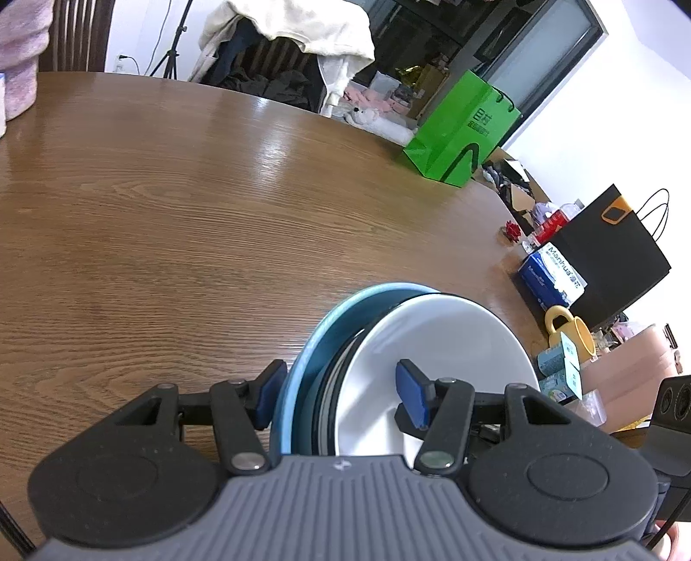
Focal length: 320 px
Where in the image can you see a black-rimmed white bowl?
440,358

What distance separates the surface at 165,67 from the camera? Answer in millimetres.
The surface at 165,67 sits about 1155 millimetres away.

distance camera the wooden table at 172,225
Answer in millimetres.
About 306 millimetres from the camera.

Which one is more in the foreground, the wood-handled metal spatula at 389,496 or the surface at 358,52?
I can't answer that: there isn't a wood-handled metal spatula in the photo.

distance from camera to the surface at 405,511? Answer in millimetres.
The camera is 45 millimetres from the surface at 405,511.

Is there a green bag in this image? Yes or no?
yes

